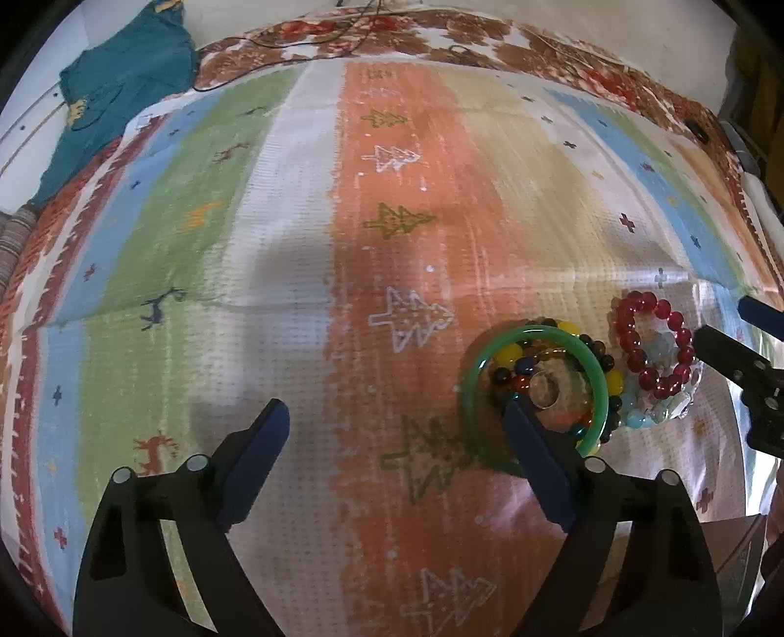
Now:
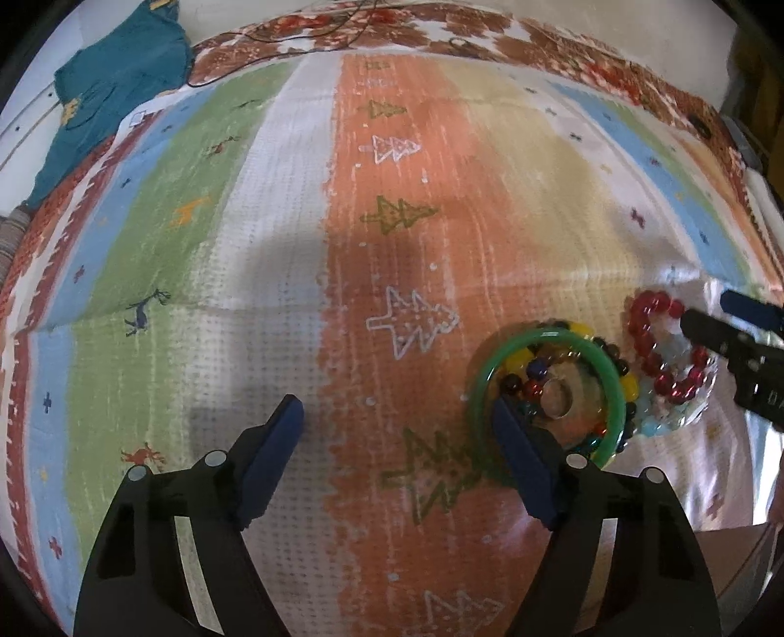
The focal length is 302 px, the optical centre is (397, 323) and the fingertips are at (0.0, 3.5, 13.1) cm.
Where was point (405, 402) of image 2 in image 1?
[403, 391]
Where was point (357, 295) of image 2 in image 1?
[361, 294]
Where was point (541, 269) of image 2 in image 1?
[531, 272]
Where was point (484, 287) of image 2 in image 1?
[477, 288]
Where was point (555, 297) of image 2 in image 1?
[544, 297]
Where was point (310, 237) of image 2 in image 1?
[317, 241]
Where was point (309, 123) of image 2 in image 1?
[314, 131]
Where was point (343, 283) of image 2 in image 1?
[348, 284]
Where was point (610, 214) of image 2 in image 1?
[600, 220]
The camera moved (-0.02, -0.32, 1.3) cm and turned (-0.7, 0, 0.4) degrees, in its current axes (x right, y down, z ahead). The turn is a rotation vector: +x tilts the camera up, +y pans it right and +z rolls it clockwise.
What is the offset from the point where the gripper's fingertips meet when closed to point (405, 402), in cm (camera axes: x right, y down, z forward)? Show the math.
Match in image 1: (403, 391)
Lens distortion: small
Corrected for the turn = (403, 391) rotated by (0.7, 0, -0.4) degrees = (403, 387)
Parallax in y = 387 − 402 = -15 px
Pixels from centre = 387 − 323 = 64 px
Depth = (focal length × move down − pixels from centre × move ahead) / parallax = (302 × (-0.32) − 64 × 1.3) / (-15) = (-96.64 − 83.2) / (-15) = -179.84 / (-15) = 12.0 cm
Right of the camera = (x − centre x) × depth / focal length = (405 − 397) × 12.0 / 302 = 0.3 cm
Down from the camera = (y − centre y) × depth / focal length = (402 − 323) × 12.0 / 302 = 3.1 cm
Offset = (right, down, depth) − fingertips = (0.3, 3.1, 12.0) − (0.0, 3.5, 13.1) = (0.3, -0.4, -1.1) cm
Would closing now pinch that exact spot? yes
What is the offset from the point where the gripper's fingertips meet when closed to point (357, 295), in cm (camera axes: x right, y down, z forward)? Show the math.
Match in image 1: (361, 294)
Lens distortion: small
Corrected for the turn = (361, 294) rotated by (0.7, 0, -0.4) degrees = (361, 291)
Parallax in x = 361 − 357 = 4 px, too small to triangulate
Estimated depth ≈ 13.6 cm
Right of the camera = (x − centre x) × depth / focal length = (357 − 397) × 13.6 / 302 = -1.8 cm
Down from the camera = (y − centre y) × depth / focal length = (295 − 323) × 13.6 / 302 = -1.3 cm
Offset = (right, down, depth) − fingertips = (-1.8, -1.3, 13.6) − (0.0, 3.5, 13.1) = (-1.8, -4.8, 0.5) cm
Would closing now pinch that exact spot? no
